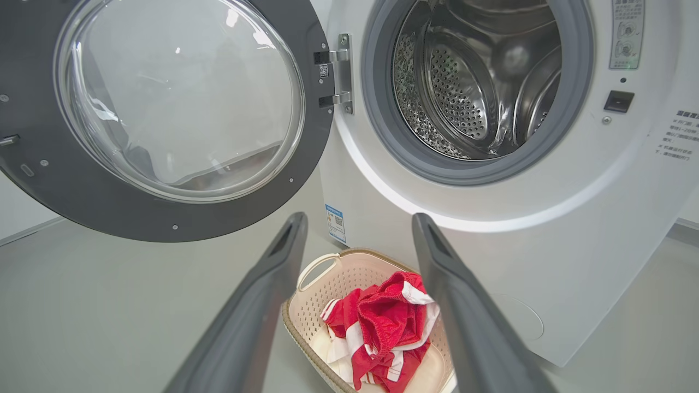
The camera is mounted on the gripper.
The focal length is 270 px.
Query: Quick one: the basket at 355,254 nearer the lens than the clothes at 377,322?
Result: no
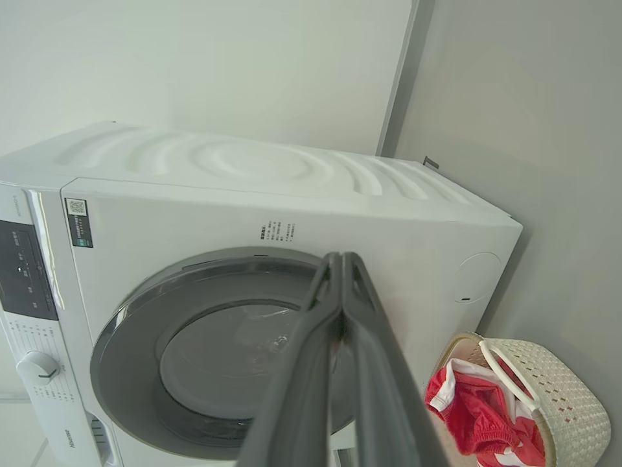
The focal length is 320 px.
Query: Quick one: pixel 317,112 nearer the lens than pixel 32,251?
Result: no
